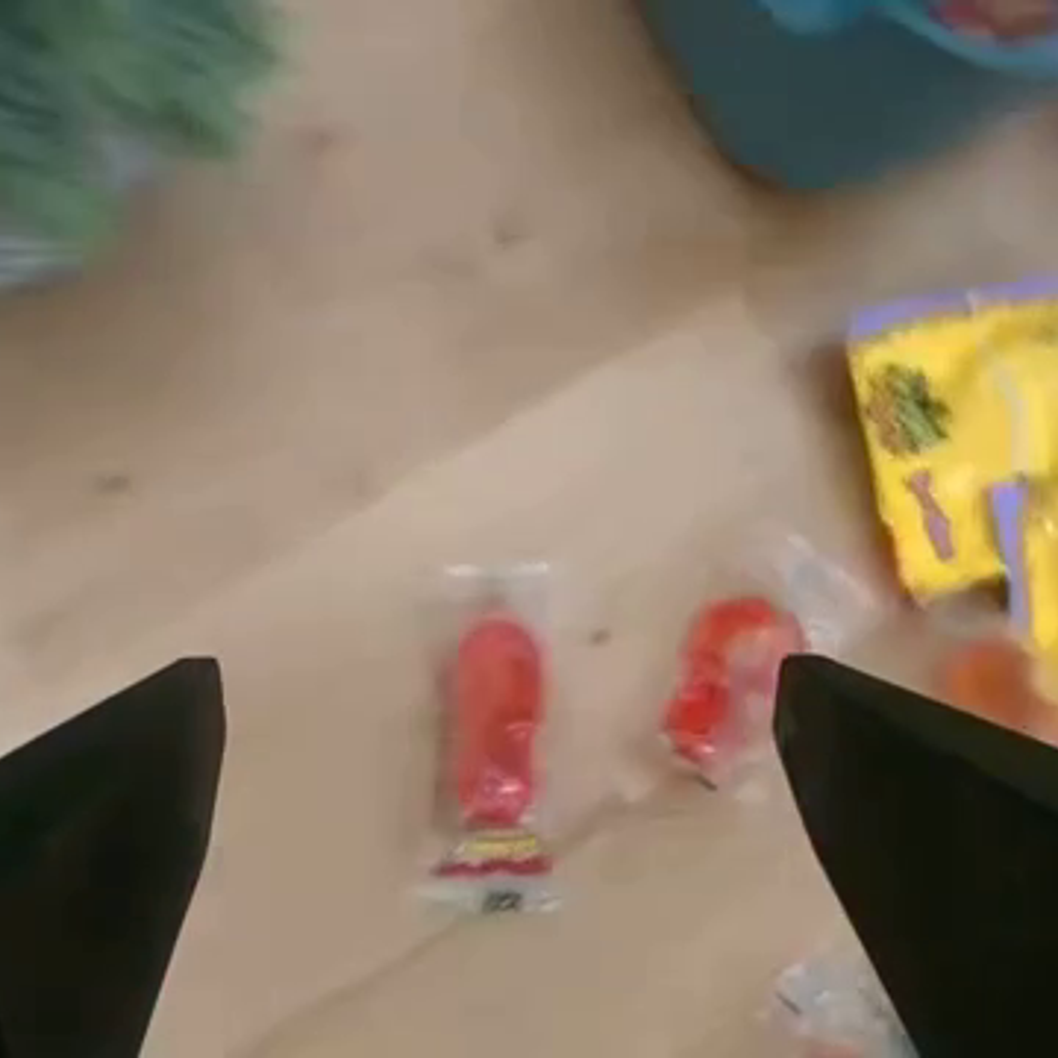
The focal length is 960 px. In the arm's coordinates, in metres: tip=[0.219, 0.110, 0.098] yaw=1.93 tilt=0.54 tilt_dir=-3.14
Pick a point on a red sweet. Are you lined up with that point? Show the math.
Red sweet: at (501, 648)
Where the gripper would land: (368, 698)
Offset right in the image ≈ 0.031 m
Offset up in the image ≈ 0.012 m
Image right, in the arm's axes = (cos(yaw), sin(yaw)) = (cos(1.93), sin(1.93)) = (-0.352, 0.936)
Image up, in the arm's axes = (-sin(yaw), cos(yaw)) = (-0.936, -0.352)
Move = offset right × image right + offset up × image up = 0.031 × (-0.352, 0.936) + 0.012 × (-0.936, -0.352) = (-0.022, 0.025) m
New position = tip + move = (0.219, 0.110) + (-0.022, 0.025) = (0.197, 0.135) m
Distance to move = √((-0.022)² + 0.025²) = 0.033 m
Lined up (within 0.02 m)? 0.033 ≥ 0.02, so no
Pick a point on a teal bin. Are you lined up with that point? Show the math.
Teal bin: at (839, 86)
Where the gripper would land: (368, 698)
Offset right in the image ≈ 0.090 m
Offset up in the image ≈ 0.126 m
Image right, in the arm's axes = (cos(yaw), sin(yaw)) = (cos(1.93), sin(1.93)) = (-0.352, 0.936)
Image up, in the arm's axes = (-sin(yaw), cos(yaw)) = (-0.936, -0.352)
Move = offset right × image right + offset up × image up = 0.090 × (-0.352, 0.936) + 0.126 × (-0.936, -0.352) = (-0.150, 0.040) m
New position = tip + move = (0.219, 0.110) + (-0.150, 0.040) = (0.069, 0.150) m
Distance to move = √((-0.150)² + 0.040²) = 0.155 m
Lined up (within 0.02 m)? 0.155 ≥ 0.02, so no
